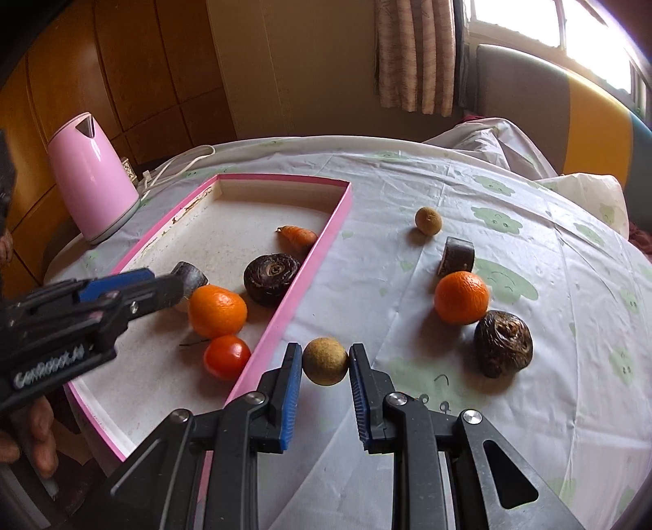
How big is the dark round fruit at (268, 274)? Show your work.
Real size ≈ 4.0 cm
Edge pixels: (254, 300), (281, 253)
Apparent size = √((281 - 254)² + (300 - 253)²) = 54 px
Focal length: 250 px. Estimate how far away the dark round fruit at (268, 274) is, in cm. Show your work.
Depth = focal length × real size / apparent size = 250 × 4.0 / 54 = 18.5 cm
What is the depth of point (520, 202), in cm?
25.1
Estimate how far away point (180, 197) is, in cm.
33.4
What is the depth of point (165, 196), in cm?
35.7
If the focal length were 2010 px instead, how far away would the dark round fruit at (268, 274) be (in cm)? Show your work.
Depth = focal length × real size / apparent size = 2010 × 4.0 / 54 = 148.9 cm
